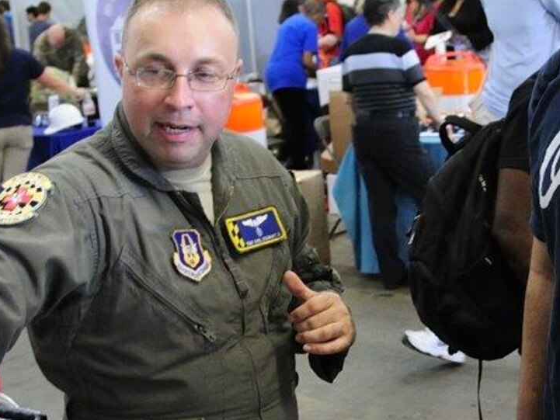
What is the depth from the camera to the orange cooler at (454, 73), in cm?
631.2
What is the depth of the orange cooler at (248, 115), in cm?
675.8
